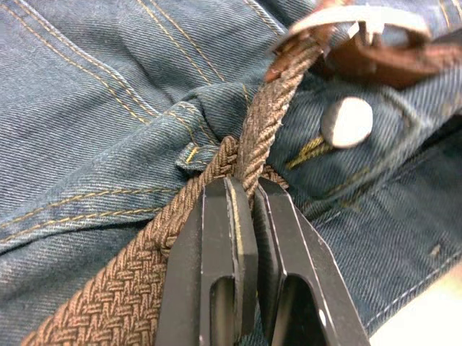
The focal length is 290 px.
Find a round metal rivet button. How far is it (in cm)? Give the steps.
Pixel: (347, 120)
Endpoints: (322, 135), (372, 111)
Size in pixels = sqrt((372 - 322)**2 + (135 - 111)**2) = 55 px
Actual size ~ 1.7 cm
Distance from the camera = focal length * actual size / size in pixels = 290 * 1.7 / 55 = 9.0 cm
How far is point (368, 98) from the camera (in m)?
0.091
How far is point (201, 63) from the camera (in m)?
0.126
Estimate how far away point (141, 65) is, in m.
0.128
